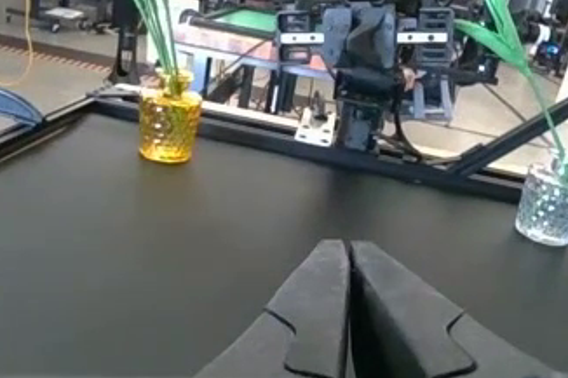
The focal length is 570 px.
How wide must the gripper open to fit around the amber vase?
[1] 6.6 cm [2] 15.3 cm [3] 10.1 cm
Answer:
[1]
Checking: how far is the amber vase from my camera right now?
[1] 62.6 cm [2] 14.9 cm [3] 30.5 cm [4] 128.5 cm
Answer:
[1]
